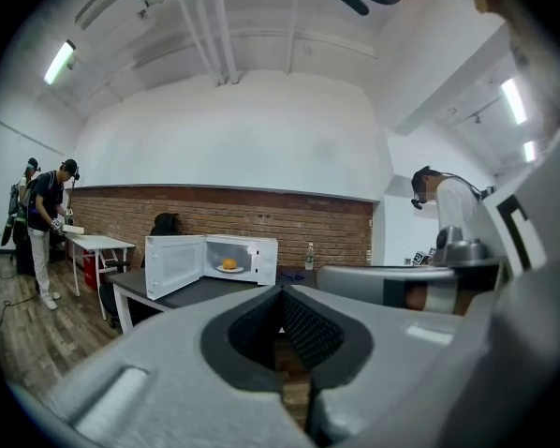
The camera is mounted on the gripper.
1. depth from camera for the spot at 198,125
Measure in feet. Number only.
3.9
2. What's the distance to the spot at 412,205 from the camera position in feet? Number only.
3.7
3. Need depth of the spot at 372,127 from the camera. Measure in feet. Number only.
4.2
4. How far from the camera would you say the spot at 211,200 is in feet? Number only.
4.3
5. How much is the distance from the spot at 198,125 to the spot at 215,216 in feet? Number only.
3.3
